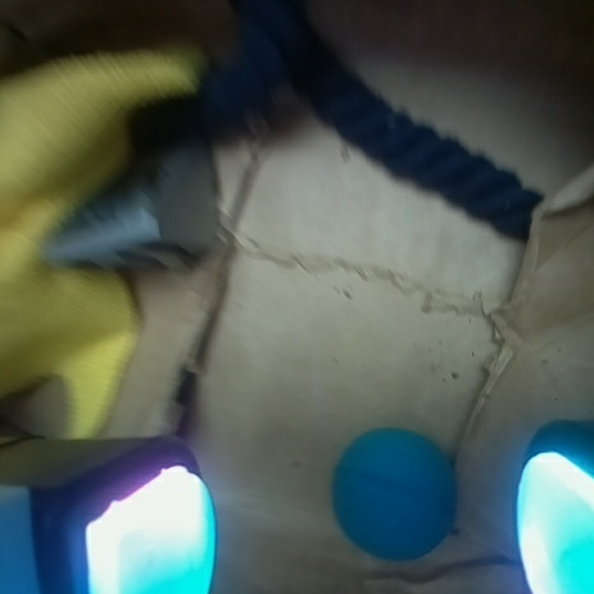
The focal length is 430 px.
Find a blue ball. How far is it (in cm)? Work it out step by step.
Pixel: (394, 493)
Edges: (393, 429), (393, 560)
Span in the image = 560 - 429 = 131 px
Physical span ≈ 3.9 cm
Distance = focal length × physical span / span in the image = 430 × 3.9 / 131 = 12.8 cm
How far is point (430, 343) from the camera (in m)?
0.151
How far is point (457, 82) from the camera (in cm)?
14.4
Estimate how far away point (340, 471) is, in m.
0.133
